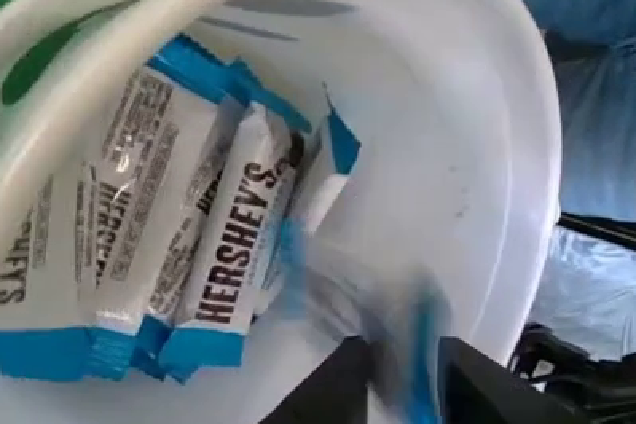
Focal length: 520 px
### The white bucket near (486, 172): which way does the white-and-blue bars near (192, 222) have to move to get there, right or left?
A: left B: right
B: right

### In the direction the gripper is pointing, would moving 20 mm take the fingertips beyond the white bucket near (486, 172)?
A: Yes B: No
B: No

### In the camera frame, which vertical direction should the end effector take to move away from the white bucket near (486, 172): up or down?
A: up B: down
B: down

